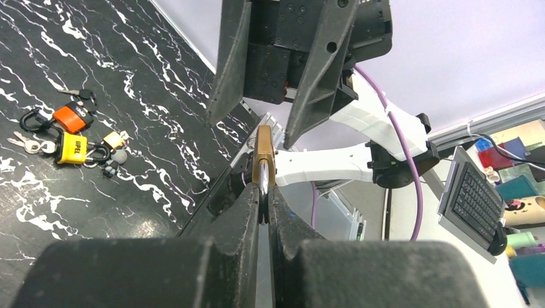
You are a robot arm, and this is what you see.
Work out how far the small key at (31, 145) is from the camera's viewpoint. (in cm) Roughly is fine. Tell me briefly.
=> Looks like 42 cm.
Jaw opening for the padlock at (72, 144)? (in cm) Roughly is fine. Tell me briefly.
=> 5 cm
